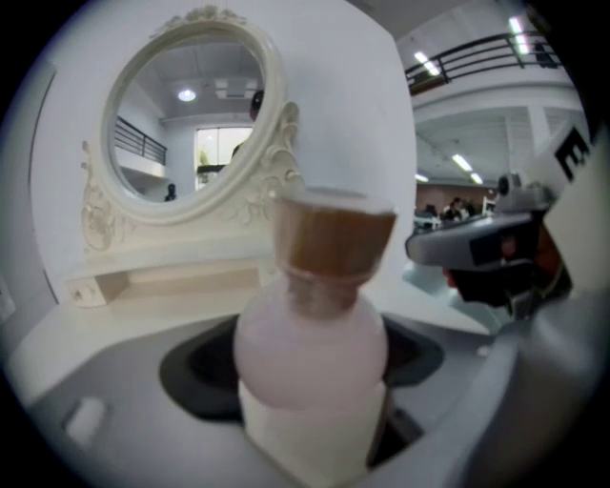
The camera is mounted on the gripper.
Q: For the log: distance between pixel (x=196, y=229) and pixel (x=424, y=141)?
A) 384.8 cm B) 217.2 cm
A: A
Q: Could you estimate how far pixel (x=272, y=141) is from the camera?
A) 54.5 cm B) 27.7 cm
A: B
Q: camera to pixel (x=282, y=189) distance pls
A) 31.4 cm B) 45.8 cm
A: A
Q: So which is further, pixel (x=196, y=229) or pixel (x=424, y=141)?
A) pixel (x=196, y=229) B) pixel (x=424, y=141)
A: B
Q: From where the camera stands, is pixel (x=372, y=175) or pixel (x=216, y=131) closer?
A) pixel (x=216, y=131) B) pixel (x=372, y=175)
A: B
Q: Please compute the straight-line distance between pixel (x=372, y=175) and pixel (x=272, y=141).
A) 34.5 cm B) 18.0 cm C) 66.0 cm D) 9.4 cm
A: A
